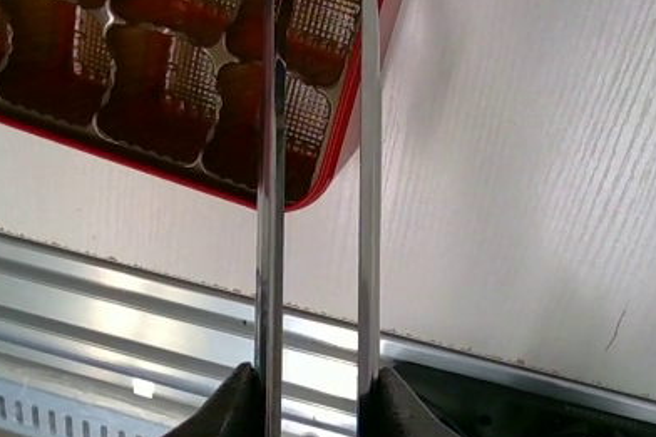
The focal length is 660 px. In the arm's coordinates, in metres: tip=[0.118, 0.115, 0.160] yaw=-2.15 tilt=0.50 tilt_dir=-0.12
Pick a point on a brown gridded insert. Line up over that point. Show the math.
Brown gridded insert: at (104, 10)
Where the gripper would land: (405, 198)
Error right in the image: about -0.101 m
Error up in the image: about 0.075 m
Image right, in the arm's axes = (cos(yaw), sin(yaw)) = (cos(-2.15), sin(-2.15)) = (-0.547, -0.837)
Image up, in the arm's axes = (-sin(yaw), cos(yaw)) = (0.837, -0.547)
Move = error right * image right + error up * image up = -0.101 * (-0.547, -0.837) + 0.075 * (0.837, -0.547) = (0.118, 0.044) m
Target = tip + move = (0.118, 0.115) + (0.118, 0.044) = (0.236, 0.159) m
Length of the move = sqrt(0.118^2 + 0.044^2) = 0.126 m
Lined up to begin with (within 0.02 m)? 0.126 >= 0.02, so no
